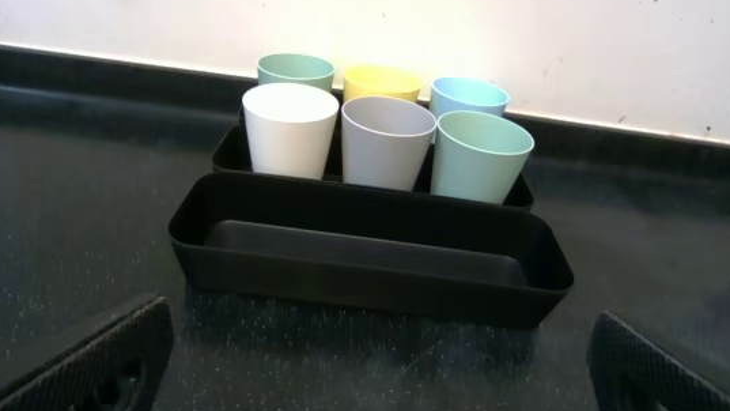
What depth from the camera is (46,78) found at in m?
0.487

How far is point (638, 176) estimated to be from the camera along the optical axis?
1.686 feet

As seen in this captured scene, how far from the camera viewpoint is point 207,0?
17.08 inches

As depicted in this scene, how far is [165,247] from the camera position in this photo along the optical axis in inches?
12.46

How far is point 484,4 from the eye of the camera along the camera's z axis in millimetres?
433

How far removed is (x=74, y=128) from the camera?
0.438 meters

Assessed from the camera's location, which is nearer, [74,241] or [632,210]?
[74,241]

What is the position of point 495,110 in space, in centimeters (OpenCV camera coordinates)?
(12.1, -8.8, 40.7)

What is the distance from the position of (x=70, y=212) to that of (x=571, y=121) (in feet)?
1.629

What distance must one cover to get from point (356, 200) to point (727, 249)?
36.2 cm

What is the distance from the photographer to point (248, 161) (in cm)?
39.0

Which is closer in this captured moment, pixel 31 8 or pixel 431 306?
pixel 431 306

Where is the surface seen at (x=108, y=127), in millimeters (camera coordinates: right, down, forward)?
(-268, -82, 450)

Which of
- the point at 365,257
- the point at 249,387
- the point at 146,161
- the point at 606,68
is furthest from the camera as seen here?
the point at 606,68

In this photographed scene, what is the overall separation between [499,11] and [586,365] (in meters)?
0.333

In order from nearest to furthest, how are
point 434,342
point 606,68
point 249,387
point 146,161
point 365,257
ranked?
point 249,387
point 434,342
point 365,257
point 146,161
point 606,68

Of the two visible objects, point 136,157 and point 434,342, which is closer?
point 434,342

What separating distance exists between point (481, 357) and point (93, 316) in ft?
0.773

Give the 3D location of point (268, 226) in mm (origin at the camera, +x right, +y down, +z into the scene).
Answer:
(-76, 16, 346)

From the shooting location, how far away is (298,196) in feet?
1.089

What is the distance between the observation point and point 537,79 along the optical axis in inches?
18.61

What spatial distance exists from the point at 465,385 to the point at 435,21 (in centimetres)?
34.5

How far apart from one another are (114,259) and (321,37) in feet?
0.947
